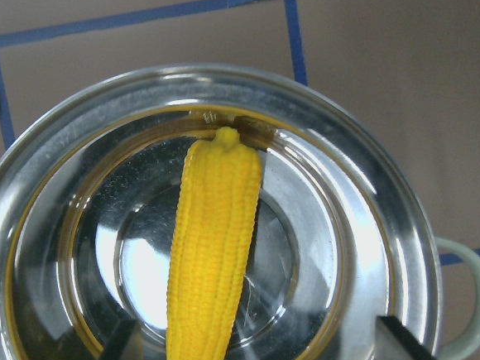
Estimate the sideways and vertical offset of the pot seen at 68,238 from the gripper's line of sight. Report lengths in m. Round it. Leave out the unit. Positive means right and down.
[-0.12, -0.02]

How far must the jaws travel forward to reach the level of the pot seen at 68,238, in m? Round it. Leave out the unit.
0.10

